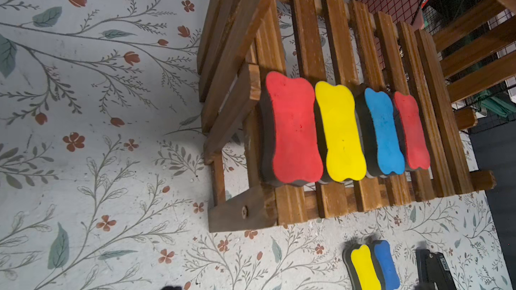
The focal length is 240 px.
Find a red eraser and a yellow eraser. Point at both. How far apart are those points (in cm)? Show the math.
Red eraser: pixel (416, 151), depth ≈ 20.9 cm
Yellow eraser: pixel (345, 163), depth ≈ 16.9 cm
Gap across the image ≈ 7.1 cm
Depth gap = 20.9 − 16.9 = 4.0 cm
Distance = √(gap across the image² + depth gap²) = √(7.1² + 4.0²) = 8.1 cm
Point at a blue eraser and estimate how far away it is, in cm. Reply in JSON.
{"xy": [385, 269], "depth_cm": 35.6}
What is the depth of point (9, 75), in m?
0.22
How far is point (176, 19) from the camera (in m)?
0.31
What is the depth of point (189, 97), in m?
0.29
